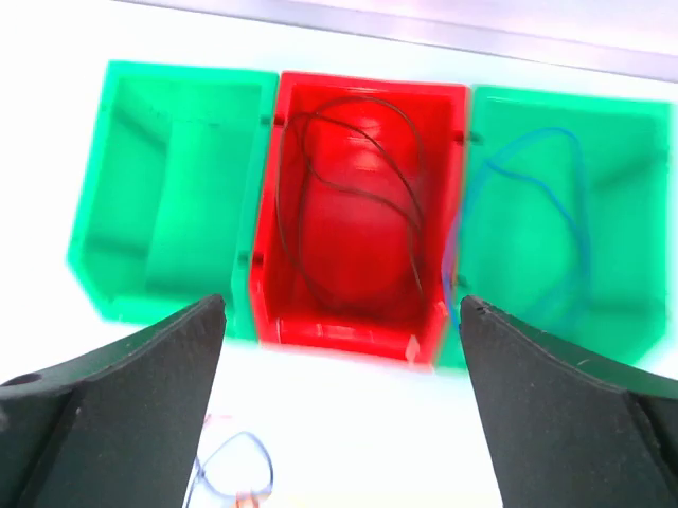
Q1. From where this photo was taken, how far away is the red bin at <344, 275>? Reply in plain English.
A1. Relative to the camera, the red bin at <344, 275> sits at a depth of 322 mm.

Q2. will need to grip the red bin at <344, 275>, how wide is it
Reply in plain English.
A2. From the image, the width of the red bin at <344, 275> is estimated at 116 mm.

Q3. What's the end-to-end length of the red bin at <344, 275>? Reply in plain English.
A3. The span of the red bin at <344, 275> along its longest direction is 178 mm.

